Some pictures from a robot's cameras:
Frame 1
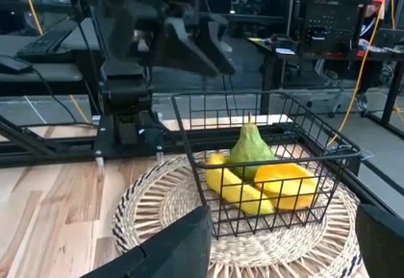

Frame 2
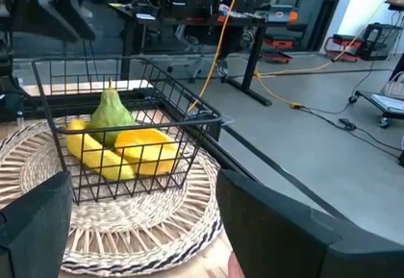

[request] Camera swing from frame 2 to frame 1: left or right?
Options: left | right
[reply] left
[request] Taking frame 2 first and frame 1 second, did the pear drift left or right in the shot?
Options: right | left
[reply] right
